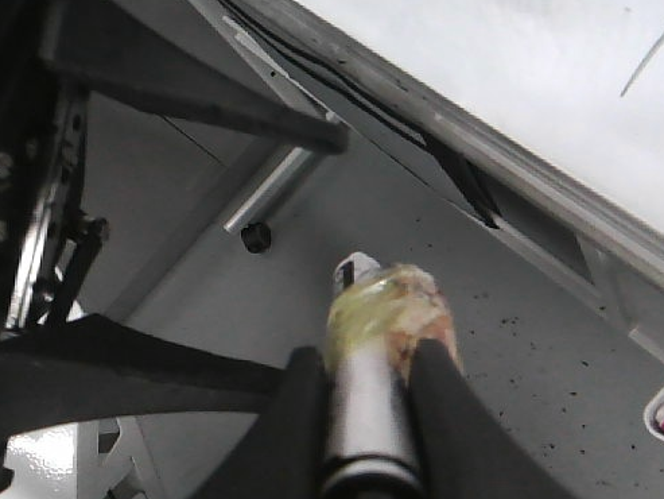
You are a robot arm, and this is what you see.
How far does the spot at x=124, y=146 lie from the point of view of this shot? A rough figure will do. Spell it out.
Forty-eight inches
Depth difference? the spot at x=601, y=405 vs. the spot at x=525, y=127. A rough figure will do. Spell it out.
Thirty inches
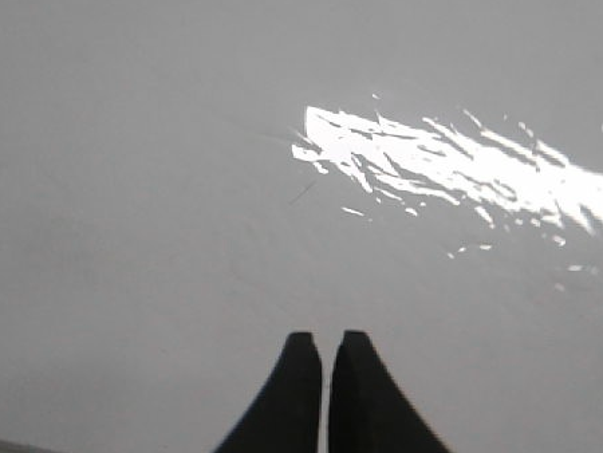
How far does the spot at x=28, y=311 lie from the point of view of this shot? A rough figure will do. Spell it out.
Ten inches
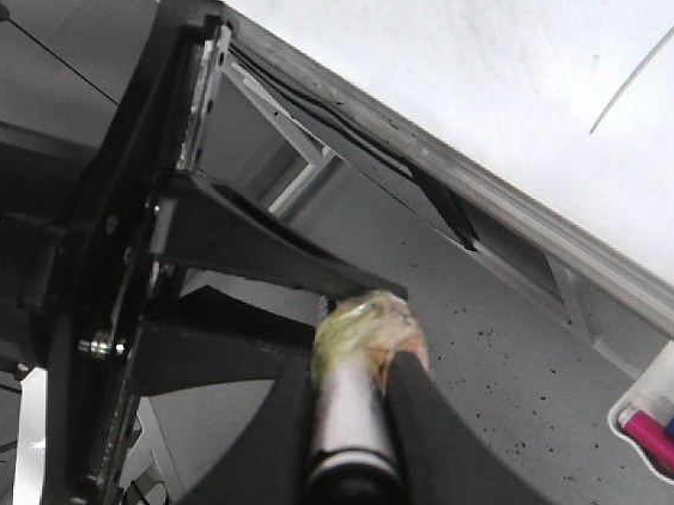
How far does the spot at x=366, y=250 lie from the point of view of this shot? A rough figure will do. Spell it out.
Fifty-three inches
